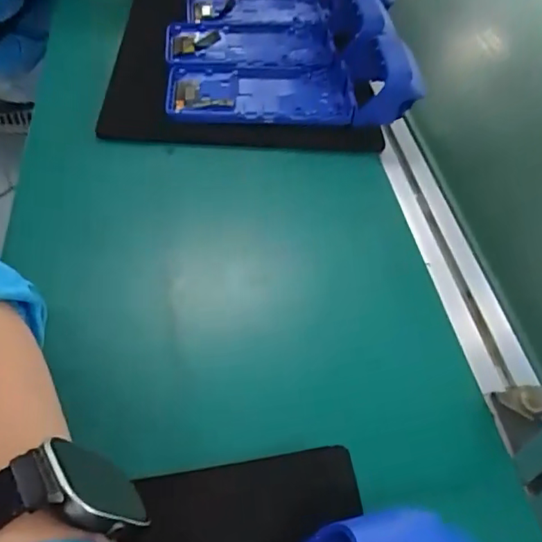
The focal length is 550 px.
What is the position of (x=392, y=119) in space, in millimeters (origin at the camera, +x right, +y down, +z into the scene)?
(110, -136, 492)

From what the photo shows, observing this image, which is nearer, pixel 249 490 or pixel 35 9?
pixel 249 490

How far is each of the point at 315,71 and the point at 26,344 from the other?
15.20 inches

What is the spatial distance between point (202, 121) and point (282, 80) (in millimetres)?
96

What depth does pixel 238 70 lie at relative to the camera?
526mm

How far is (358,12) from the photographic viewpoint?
21.18 inches

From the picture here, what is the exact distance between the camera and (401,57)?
17.95 inches

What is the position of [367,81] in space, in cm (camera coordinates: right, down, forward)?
(9.4, -18.4, 52.9)

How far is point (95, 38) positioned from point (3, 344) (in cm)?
73.0

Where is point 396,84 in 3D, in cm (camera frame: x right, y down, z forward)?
(10.7, -15.8, 46.2)

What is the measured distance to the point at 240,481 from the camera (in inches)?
10.16

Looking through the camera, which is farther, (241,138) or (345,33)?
(345,33)

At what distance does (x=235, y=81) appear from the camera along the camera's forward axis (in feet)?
1.736

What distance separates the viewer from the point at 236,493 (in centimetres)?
25.8

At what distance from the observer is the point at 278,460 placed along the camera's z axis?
0.259 meters

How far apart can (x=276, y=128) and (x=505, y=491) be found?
13.05 inches

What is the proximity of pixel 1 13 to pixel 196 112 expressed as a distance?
0.593 metres

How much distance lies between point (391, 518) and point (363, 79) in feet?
1.425

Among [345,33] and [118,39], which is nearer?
[345,33]

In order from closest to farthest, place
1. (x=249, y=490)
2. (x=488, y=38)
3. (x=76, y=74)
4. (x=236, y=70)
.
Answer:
1. (x=249, y=490)
2. (x=236, y=70)
3. (x=76, y=74)
4. (x=488, y=38)

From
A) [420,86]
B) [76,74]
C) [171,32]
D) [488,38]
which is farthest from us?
[488,38]

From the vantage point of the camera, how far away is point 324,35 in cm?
60.3

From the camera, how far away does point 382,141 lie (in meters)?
0.482
